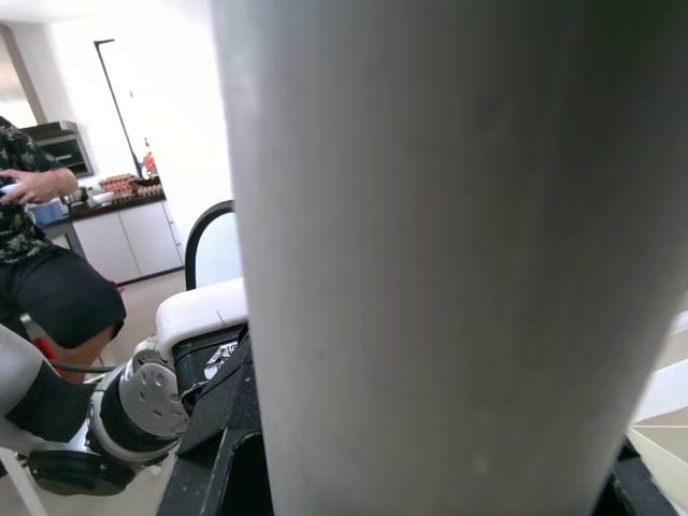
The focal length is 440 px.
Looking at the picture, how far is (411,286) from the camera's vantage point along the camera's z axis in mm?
44

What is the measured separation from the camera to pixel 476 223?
41 millimetres

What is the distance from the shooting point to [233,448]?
0.201 feet

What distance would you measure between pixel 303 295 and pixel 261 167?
1.5 cm

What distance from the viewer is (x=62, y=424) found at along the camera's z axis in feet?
0.900

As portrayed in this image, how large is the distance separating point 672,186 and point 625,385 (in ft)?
0.083

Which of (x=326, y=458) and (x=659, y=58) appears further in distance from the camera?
(x=326, y=458)

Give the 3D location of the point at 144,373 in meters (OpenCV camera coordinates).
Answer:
(-0.115, 0.069, 0.248)

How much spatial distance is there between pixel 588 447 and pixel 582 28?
50mm

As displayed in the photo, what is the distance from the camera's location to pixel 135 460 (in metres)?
0.276

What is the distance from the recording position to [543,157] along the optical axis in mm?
37

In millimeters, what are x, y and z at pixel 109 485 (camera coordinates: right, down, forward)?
(-150, 148, 275)

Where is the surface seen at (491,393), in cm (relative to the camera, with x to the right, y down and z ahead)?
(1.7, 1.6, 4.9)

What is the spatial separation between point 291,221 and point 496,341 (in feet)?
0.081

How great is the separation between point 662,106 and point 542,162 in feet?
0.035

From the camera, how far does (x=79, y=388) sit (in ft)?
0.943

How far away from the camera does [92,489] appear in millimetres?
276

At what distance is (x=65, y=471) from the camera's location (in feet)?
0.887
